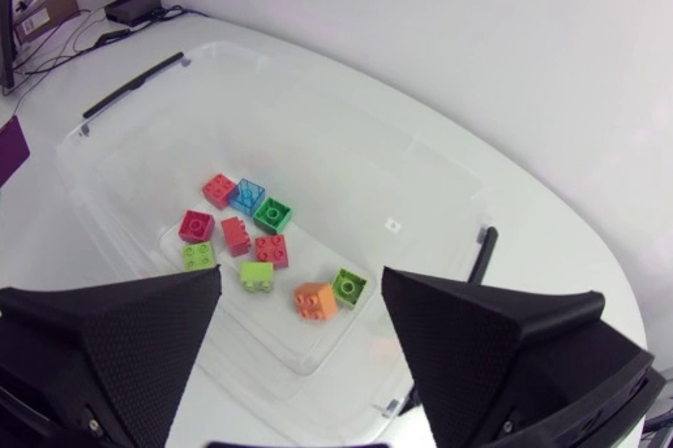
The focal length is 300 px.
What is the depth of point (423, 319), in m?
0.08
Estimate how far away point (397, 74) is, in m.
0.51
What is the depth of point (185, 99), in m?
0.26
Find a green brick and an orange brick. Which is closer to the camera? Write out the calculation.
Green brick: at (271, 215), depth ~ 32.9 cm
Orange brick: at (314, 302), depth ~ 26.5 cm
Comparison: 26.5 < 32.9
Answer: orange brick
